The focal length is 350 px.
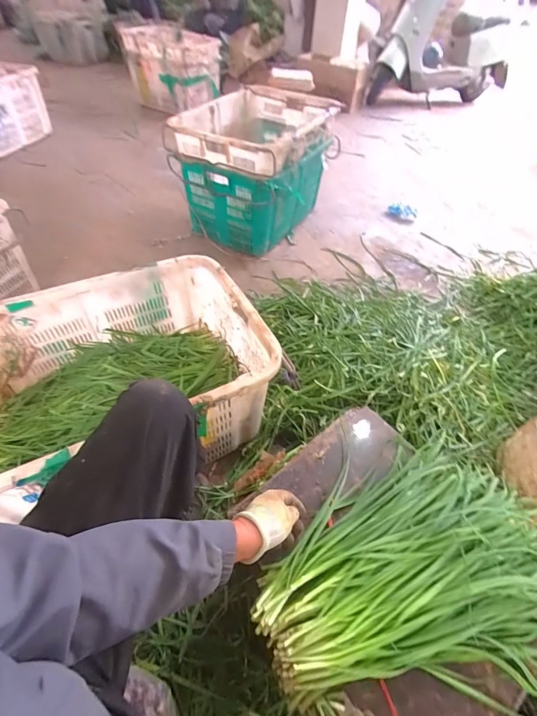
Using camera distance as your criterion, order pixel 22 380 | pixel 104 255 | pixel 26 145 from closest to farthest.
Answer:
pixel 22 380 < pixel 104 255 < pixel 26 145

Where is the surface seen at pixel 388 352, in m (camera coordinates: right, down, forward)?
(0.374, -0.017, 1.081)

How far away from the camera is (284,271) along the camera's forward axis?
1.568m

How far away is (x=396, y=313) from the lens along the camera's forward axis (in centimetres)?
129.4

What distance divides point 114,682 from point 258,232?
1464mm

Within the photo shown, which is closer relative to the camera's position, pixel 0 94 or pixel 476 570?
pixel 476 570

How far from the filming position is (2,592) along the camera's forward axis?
11.56 inches

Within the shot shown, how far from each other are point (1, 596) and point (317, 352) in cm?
90.6

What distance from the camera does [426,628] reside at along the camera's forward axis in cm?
47.9

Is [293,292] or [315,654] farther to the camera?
[293,292]

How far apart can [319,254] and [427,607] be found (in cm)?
144.0

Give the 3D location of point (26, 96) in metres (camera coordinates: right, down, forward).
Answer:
(-1.338, -1.442, 1.919)

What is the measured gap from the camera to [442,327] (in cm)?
124.0

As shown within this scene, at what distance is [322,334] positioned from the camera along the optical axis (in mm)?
1152

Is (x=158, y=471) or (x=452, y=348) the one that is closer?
(x=158, y=471)

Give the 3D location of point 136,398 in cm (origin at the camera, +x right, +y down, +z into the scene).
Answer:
(-17.6, 5.5, 46.4)

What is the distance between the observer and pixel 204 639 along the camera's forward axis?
65.6 cm

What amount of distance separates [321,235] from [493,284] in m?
0.824

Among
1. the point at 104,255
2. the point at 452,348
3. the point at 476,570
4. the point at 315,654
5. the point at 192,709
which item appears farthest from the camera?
the point at 104,255

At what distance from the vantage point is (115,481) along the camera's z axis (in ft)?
1.433

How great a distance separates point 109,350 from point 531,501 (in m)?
1.061

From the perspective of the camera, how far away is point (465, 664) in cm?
49.0

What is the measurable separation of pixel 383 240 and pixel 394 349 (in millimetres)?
1005
